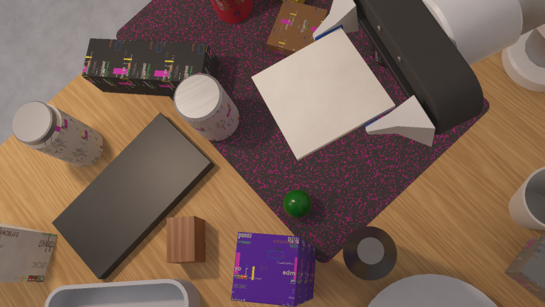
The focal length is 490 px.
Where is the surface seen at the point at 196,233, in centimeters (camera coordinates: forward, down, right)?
(71.7, 11.8, -11.2)

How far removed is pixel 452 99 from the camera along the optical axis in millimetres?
362

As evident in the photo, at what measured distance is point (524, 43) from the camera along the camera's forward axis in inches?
27.99

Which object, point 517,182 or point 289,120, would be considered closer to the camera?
point 289,120

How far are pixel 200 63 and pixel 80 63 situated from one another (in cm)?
134.7

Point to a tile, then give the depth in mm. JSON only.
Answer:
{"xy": [322, 93], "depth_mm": 412}

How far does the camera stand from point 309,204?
71.0 centimetres

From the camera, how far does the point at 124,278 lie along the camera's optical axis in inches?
30.00

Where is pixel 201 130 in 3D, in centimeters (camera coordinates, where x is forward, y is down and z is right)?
(73.2, -3.5, -10.8)

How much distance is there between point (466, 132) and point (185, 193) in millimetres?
442

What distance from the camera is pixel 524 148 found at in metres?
0.708

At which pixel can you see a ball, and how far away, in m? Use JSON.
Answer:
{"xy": [297, 203], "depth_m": 0.701}

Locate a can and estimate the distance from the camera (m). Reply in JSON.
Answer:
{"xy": [206, 106], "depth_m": 0.689}

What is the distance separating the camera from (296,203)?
0.702 meters

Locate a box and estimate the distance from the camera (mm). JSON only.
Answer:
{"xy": [295, 27], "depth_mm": 789}

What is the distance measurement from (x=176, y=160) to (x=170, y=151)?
1.8 centimetres

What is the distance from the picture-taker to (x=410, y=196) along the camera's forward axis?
719 millimetres

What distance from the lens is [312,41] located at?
77.8cm

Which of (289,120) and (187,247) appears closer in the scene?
(289,120)

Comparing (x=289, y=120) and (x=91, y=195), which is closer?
(x=289, y=120)

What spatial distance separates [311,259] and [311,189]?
0.406 feet
